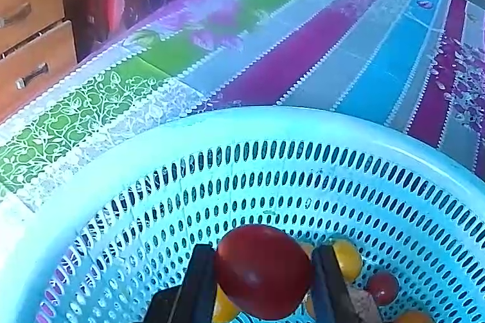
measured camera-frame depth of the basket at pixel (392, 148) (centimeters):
28.0
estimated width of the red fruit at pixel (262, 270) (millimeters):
29
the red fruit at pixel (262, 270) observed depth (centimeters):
10.6
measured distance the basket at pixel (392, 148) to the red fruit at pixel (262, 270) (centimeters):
20.5
